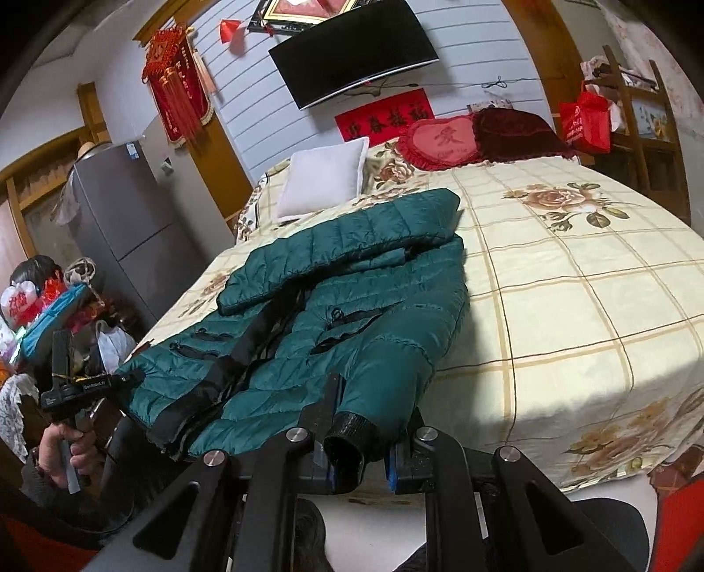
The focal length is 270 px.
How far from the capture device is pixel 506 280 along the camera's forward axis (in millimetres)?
265

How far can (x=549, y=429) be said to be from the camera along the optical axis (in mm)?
144

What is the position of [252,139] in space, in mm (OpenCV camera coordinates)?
(-589, -997, 1261)

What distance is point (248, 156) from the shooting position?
132.8 cm

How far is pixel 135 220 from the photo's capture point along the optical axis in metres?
1.10

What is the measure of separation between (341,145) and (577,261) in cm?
110.3

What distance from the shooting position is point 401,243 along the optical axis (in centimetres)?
33.1

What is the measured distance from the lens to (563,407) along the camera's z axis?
142 mm

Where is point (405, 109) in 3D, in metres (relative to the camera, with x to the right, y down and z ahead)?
(0.247, -0.995, 1.045)

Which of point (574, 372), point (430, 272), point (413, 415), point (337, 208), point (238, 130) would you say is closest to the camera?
point (413, 415)

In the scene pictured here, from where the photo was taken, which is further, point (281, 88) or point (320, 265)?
point (281, 88)

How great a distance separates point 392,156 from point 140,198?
57.14 inches

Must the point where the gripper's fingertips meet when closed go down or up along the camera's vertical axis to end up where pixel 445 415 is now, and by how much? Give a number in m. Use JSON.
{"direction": "down", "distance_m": 0.037}

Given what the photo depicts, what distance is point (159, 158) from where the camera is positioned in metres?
1.40

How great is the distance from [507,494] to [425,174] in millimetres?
1247

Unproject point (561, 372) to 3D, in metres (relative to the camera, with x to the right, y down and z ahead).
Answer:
(0.154, 0.044, 0.156)

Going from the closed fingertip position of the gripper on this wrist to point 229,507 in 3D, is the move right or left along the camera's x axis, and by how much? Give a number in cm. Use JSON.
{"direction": "left", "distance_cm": 3.6}

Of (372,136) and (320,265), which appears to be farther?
(372,136)

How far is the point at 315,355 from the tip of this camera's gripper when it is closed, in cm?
11.7

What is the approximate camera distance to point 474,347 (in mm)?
213

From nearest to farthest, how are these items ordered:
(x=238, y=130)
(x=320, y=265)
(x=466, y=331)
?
(x=466, y=331) < (x=320, y=265) < (x=238, y=130)

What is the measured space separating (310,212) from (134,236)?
41.19 inches

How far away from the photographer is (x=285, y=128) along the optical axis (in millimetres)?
1200

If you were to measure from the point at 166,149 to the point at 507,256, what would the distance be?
7.133 feet

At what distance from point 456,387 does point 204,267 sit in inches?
79.21

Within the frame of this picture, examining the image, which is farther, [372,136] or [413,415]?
[372,136]

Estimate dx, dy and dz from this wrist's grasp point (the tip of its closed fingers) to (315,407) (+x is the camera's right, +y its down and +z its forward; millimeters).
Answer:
(-15, -2, -36)
